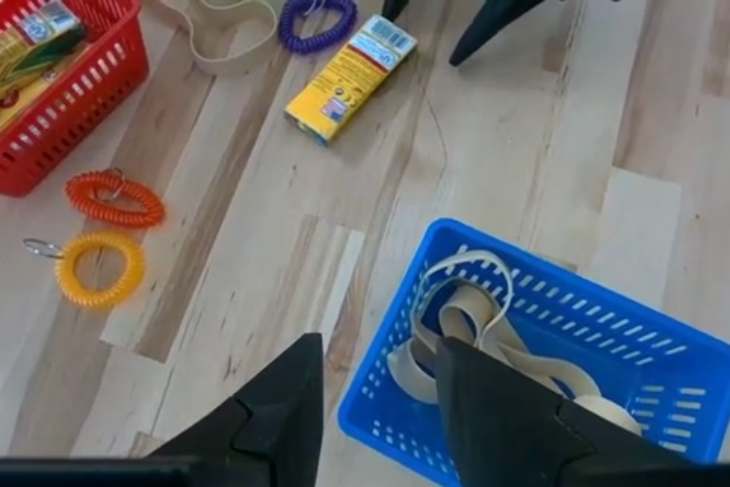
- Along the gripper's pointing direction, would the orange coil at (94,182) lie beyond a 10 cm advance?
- yes
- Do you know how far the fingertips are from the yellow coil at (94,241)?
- roughly 25.5 cm
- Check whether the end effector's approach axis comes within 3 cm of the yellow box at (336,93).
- no
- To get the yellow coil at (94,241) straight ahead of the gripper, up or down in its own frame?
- down
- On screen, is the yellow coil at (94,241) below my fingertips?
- no
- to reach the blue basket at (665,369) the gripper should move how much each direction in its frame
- 16.1 cm right; 7.5 cm down; 12.1 cm forward
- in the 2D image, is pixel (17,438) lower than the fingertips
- yes
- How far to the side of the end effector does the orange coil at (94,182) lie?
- 16.2 cm left
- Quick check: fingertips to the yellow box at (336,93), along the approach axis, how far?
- roughly 23.5 cm
